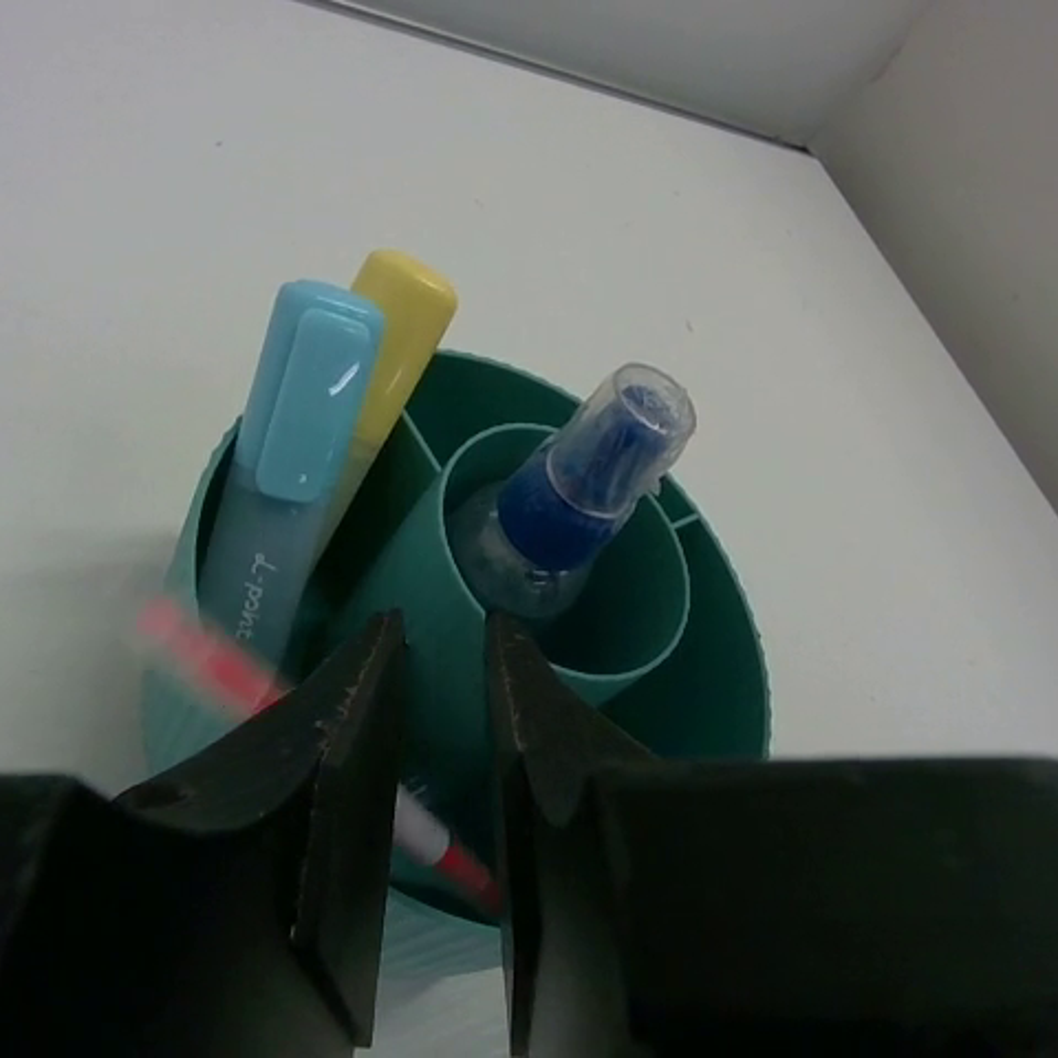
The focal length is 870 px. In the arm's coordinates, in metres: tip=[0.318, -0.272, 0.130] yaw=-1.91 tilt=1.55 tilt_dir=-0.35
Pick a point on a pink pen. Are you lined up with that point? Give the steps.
Pink pen: at (415, 825)
Going straight down, the gripper lands at: (249, 846)
Gap right in the picture ≈ 0.016 m
Gap up in the picture ≈ -0.016 m, ignoring height (the point only appears above the landing spot because of the viewpoint)
Picture right, in the arm's axes = (cos(yaw), sin(yaw)) = (cos(-1.91), sin(-1.91)) = (-0.333, -0.943)
Picture up, in the arm's axes = (-sin(yaw), cos(yaw)) = (0.943, -0.333)
Move = gap right × picture right + gap up × picture up = 0.016 × (-0.333, -0.943) + (-0.016) × (0.943, -0.333) = (-0.020, -0.010) m
New position = tip + move = (0.318, -0.272) + (-0.020, -0.010) = (0.298, -0.282) m
Distance to move = √((-0.020)² + (-0.010)²) = 0.022 m
Lined up (within 0.02 m)? 0.022 ≥ 0.02, so no
